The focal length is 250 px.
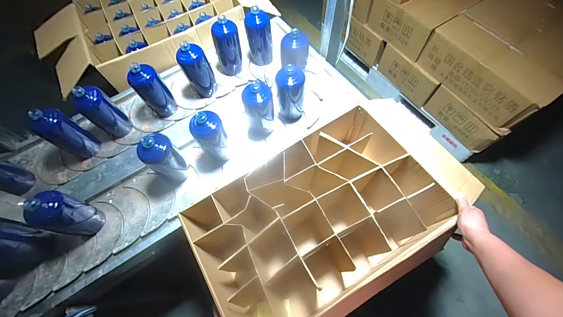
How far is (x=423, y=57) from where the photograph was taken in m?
1.26

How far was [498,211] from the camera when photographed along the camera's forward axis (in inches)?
54.48

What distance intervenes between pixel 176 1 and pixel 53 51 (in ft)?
1.53

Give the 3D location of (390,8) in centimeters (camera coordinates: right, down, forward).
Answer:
(54.5, -75.1, 126.6)

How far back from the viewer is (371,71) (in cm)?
162.9

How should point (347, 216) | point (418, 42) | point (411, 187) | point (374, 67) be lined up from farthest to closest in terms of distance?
1. point (374, 67)
2. point (418, 42)
3. point (347, 216)
4. point (411, 187)

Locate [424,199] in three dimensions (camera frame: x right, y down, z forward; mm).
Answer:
(382, 110, 675)

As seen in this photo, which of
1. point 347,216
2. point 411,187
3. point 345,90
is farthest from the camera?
point 345,90

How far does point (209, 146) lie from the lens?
687 millimetres

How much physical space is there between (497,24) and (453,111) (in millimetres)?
404

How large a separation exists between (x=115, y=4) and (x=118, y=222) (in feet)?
2.65

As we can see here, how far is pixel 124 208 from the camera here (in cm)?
71.5

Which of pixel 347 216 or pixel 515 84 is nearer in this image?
pixel 347 216

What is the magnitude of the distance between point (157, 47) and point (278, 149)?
539 mm

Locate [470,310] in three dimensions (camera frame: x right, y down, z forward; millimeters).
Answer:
(858, 688, 1147)

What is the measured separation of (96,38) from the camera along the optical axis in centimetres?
86.8

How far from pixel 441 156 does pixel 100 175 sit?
0.98 m

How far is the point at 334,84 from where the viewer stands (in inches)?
33.81

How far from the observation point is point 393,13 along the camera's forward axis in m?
1.27

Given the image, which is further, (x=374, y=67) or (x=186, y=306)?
(x=374, y=67)

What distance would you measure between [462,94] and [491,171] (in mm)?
575

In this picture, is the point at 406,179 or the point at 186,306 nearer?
the point at 406,179

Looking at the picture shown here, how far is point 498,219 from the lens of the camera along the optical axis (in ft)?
4.57
